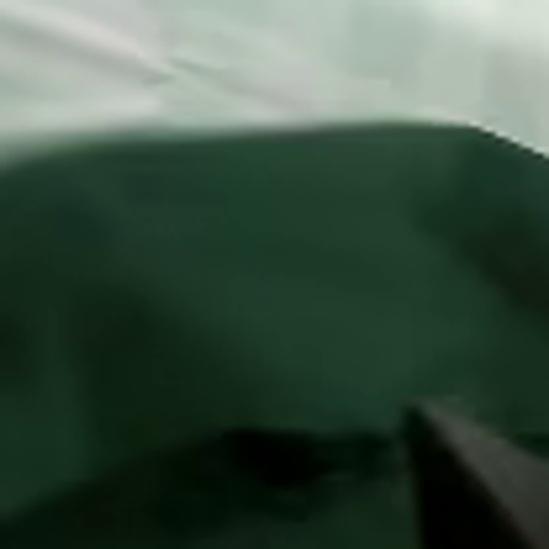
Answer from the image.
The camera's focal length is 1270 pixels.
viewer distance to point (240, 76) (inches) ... 16.3
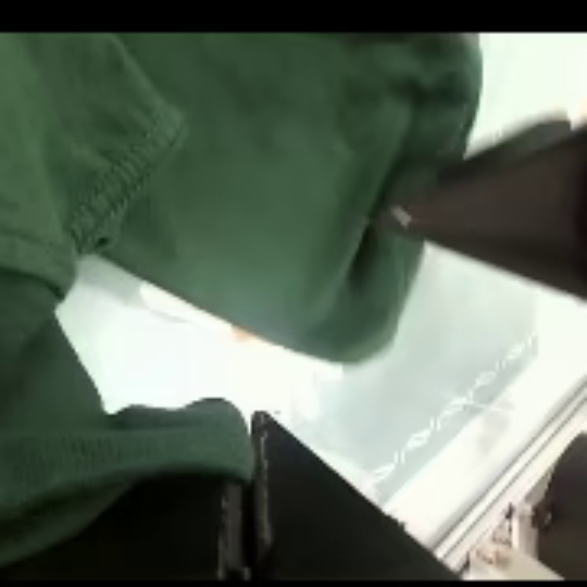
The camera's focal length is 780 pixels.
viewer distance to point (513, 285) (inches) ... 17.7
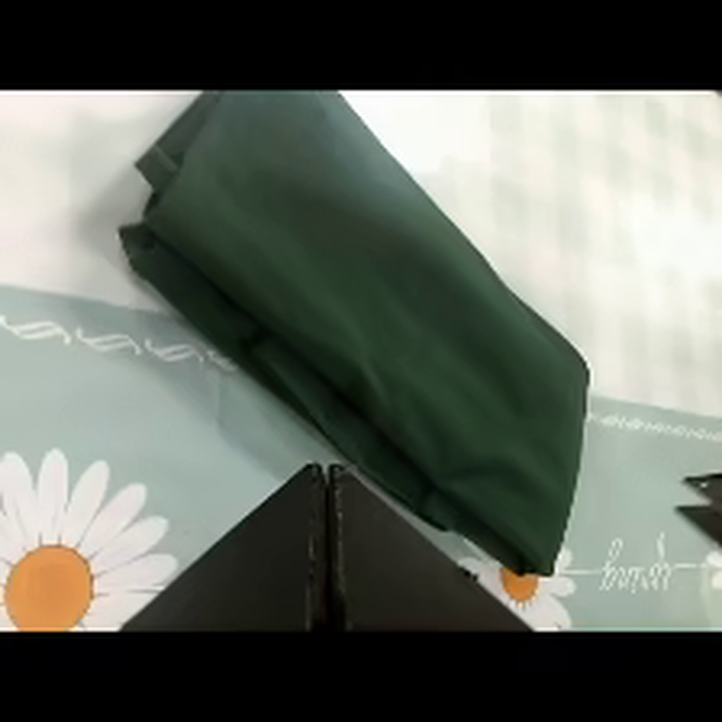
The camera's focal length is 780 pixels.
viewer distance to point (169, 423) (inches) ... 14.9
